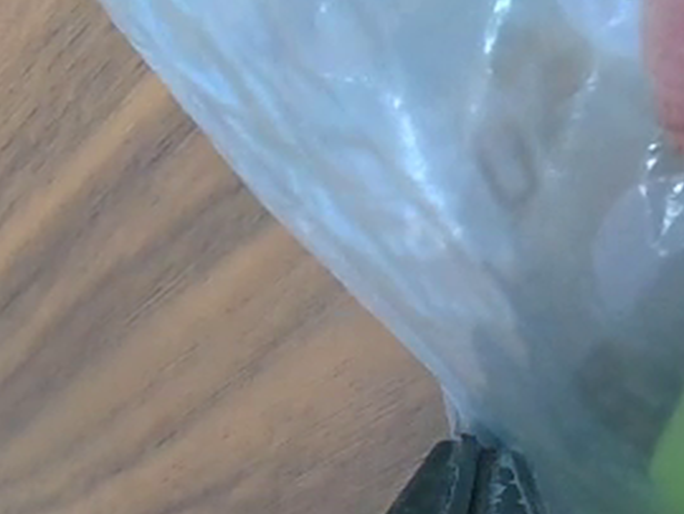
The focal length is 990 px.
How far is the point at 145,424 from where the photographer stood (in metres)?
0.183

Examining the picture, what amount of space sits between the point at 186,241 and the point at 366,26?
5.0 cm

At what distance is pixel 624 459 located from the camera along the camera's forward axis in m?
0.125

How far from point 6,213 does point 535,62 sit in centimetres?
10.2

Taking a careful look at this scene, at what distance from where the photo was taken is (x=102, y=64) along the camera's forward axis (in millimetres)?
163

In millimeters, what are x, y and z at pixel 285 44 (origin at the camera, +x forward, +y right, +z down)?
(143, -7, -30)

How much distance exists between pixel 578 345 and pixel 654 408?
1.4cm

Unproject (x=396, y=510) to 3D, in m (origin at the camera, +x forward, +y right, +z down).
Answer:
(0.114, 0.006, 0.029)

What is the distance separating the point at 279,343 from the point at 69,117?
49 millimetres

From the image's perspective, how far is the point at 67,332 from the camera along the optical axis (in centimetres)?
18.5

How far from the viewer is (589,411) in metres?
0.129

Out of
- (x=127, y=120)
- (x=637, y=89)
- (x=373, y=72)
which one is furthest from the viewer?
(x=127, y=120)

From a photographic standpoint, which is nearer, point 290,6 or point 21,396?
point 290,6

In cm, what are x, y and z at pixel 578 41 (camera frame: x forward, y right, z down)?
(11.7, 2.9, -2.6)

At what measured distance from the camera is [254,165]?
0.154 meters

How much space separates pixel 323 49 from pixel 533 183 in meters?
0.035

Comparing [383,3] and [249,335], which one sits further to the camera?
[249,335]

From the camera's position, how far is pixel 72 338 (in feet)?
0.606

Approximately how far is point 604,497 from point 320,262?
0.182ft

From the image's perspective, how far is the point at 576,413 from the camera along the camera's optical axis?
5.13 inches

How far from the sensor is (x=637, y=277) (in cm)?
12.1

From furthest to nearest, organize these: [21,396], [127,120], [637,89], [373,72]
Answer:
[21,396] → [127,120] → [373,72] → [637,89]
